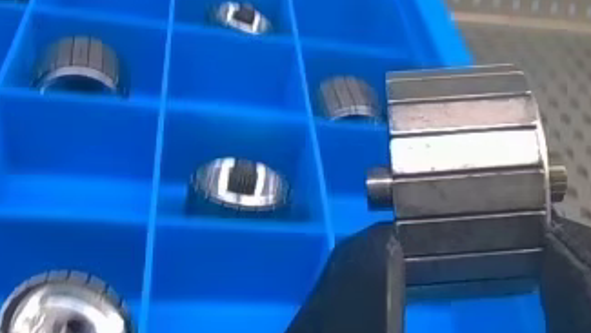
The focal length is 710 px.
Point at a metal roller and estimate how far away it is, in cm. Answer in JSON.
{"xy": [471, 182], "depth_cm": 9.8}
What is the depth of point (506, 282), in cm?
10.4
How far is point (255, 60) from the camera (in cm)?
30.1
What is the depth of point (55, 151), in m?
0.237
